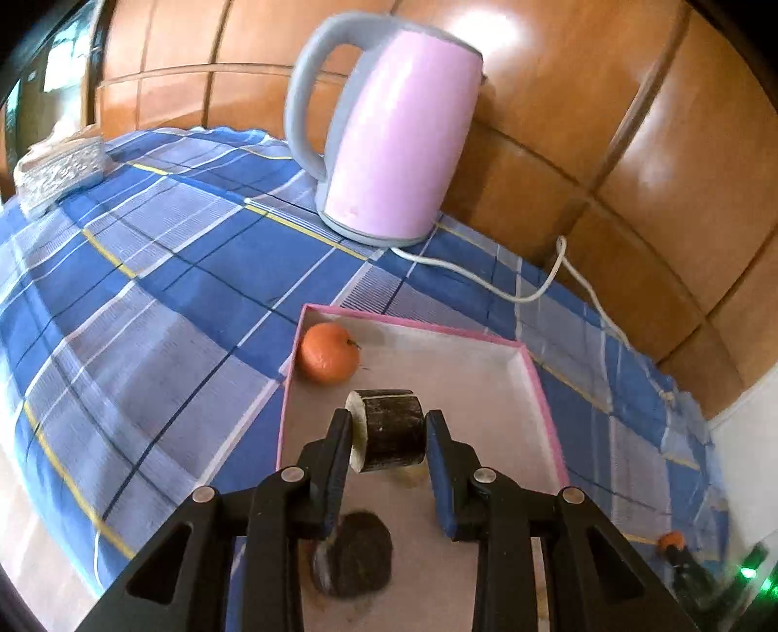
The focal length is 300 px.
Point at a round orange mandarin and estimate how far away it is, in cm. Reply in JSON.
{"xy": [329, 353], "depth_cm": 17.5}
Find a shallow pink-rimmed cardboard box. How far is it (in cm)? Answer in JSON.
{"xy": [486, 389], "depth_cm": 23.8}
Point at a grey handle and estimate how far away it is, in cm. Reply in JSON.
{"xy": [299, 99], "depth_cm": 19.5}
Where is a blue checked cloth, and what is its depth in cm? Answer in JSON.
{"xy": [145, 291], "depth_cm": 19.4}
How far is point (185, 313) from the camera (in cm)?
19.6
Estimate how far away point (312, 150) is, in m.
0.251
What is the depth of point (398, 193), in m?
0.274
